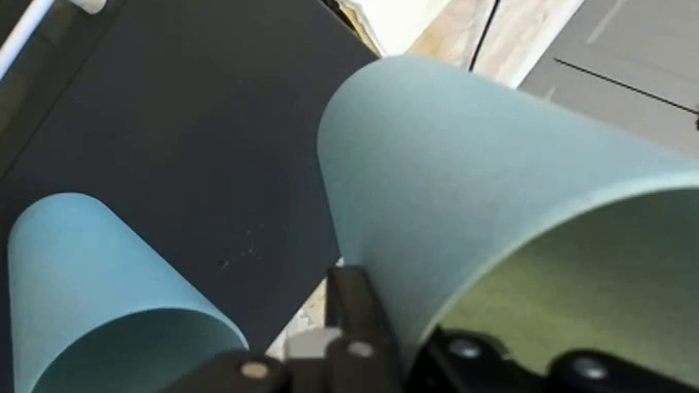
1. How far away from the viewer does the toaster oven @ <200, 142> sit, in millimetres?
Estimated at 376 mm.
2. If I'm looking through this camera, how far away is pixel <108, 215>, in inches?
That's 13.2 in.
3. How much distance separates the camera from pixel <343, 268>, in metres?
Approximately 0.166 m.
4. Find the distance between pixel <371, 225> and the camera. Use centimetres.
16.8 cm.
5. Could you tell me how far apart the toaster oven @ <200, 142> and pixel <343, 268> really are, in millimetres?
Looks like 226 mm.
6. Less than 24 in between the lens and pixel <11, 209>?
Yes
